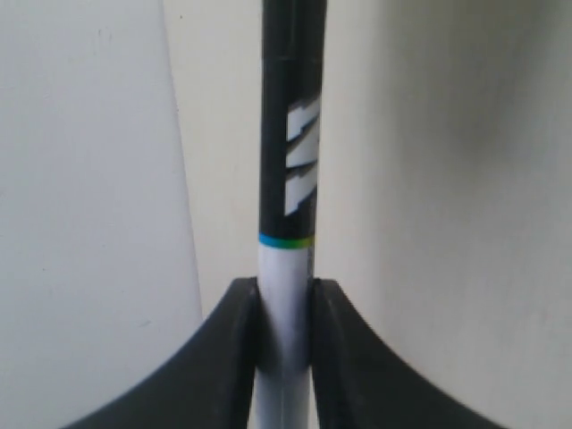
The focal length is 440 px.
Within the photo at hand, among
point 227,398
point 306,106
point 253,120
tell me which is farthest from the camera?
point 253,120

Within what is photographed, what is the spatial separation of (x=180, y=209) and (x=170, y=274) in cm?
5.1

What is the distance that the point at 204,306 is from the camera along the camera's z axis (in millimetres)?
352

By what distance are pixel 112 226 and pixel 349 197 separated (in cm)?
19.0

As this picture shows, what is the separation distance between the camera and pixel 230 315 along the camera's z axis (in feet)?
0.307

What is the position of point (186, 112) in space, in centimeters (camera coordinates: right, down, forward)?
(-6.7, -5.6, 29.9)

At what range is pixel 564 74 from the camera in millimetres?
101

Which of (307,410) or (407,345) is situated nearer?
(307,410)

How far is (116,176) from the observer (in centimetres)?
29.2

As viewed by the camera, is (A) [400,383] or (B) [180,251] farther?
(B) [180,251]

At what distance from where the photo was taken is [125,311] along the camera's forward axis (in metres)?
0.319

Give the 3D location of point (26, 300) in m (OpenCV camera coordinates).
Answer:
(-0.162, 0.066, 0.279)

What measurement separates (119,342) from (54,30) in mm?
213

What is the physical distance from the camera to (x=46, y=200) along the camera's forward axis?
0.271 meters

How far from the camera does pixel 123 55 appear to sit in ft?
0.905

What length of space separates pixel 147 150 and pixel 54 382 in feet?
0.556

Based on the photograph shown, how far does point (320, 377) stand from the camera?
0.096m
